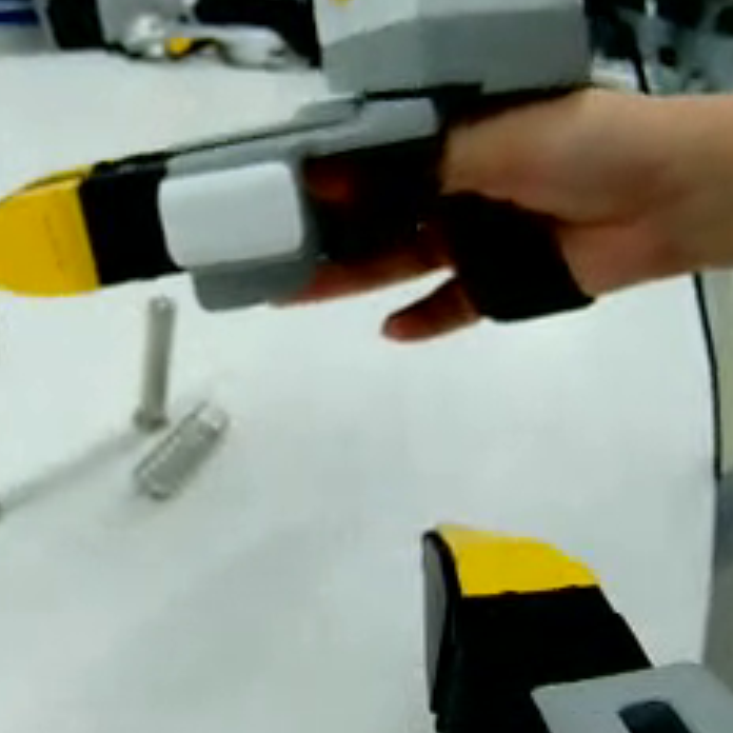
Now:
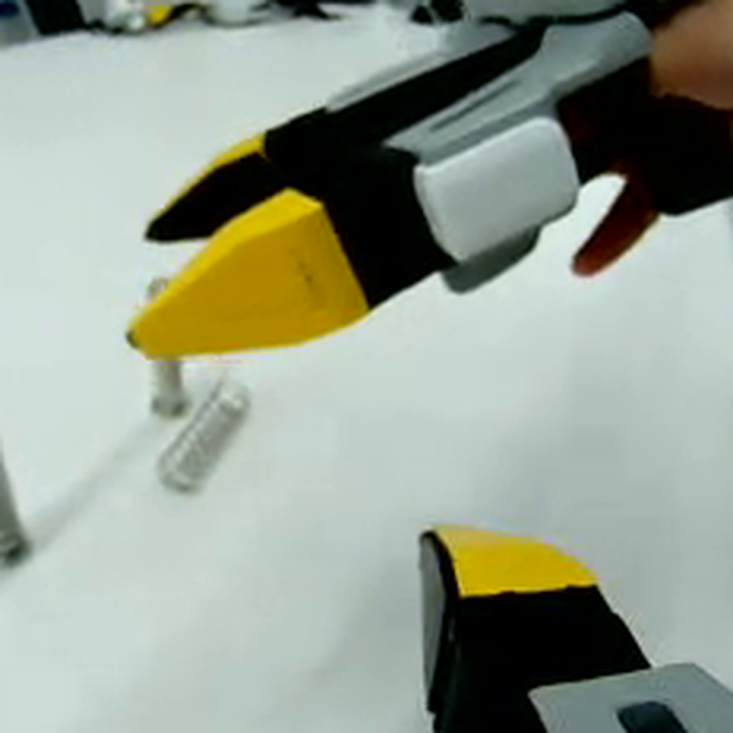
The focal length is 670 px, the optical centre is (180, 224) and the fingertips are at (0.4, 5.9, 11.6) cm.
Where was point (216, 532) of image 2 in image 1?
[190, 540]
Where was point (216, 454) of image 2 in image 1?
[191, 468]
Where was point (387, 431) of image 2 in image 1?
[355, 468]
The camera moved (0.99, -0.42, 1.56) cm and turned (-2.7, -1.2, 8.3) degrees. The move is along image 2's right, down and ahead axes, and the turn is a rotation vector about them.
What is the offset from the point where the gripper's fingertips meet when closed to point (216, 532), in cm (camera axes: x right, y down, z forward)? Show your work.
Same point in image 1: (190, 540)
Lens distortion: noticeable, but triangulation still works here
Corrected for the turn = (190, 540) rotated by (2.7, 1.2, -8.3) degrees = (246, 497)
Shift in y = 497 - 532 = -35 px
Pixels from centre = 497 - 224 = 273 px
Depth = (focal length * move down - pixels from centre * move ahead) / shift = (670 * (-0.42) - 273 * 1.56) / (-35) = (-281.4 - 425.88) / (-35) = -707.28 / (-35) = 20.2 cm
Right of the camera: about 1.2 cm
Down from the camera: about 10.0 cm
Offset = (right, down, depth) - fingertips = (1.2, 10.0, 20.2) - (0.4, 5.9, 11.6) = (0.8, 4.1, 8.6) cm
Between the fingers? no
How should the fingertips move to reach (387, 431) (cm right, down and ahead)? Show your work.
Same point in image 1: (355, 468)
Lens distortion: too large to triangulate
Estimated depth: about 24.8 cm
Right of the camera: about 8.2 cm
Down from the camera: about 8.2 cm
Offset = (right, down, depth) - fingertips = (8.2, 8.2, 24.8) - (0.4, 5.9, 11.6) = (7.8, 2.3, 13.2) cm
Between the fingers? no
